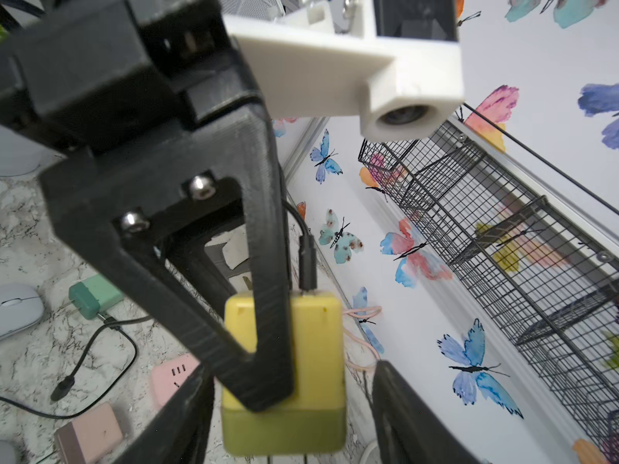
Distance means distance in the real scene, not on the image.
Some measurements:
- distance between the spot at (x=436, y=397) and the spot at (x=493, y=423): 8.7 centimeters
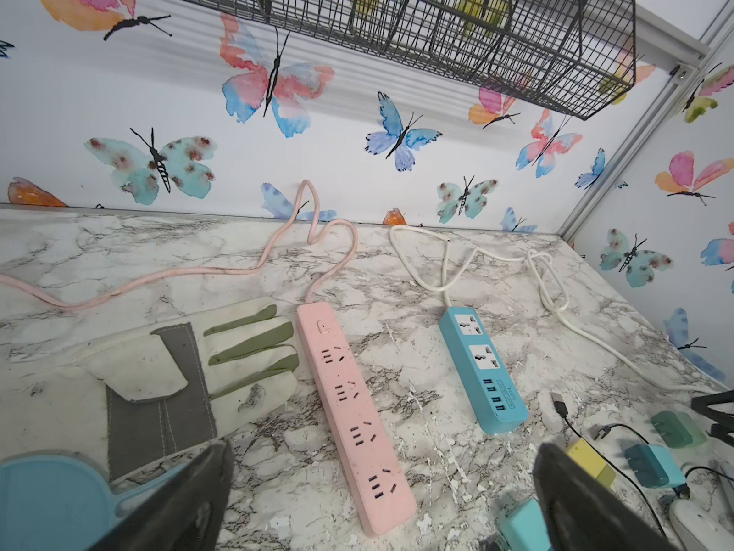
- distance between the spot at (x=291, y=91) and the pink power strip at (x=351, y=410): 40.1 centimeters
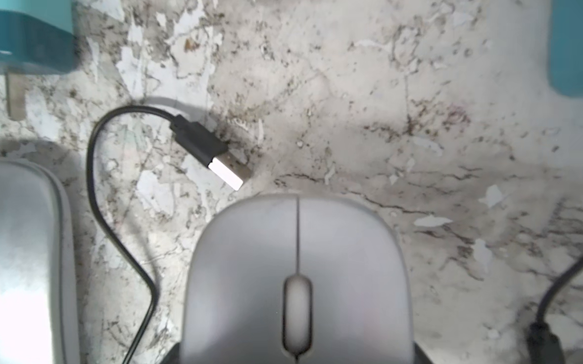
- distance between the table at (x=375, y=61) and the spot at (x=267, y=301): 8.3 centimeters
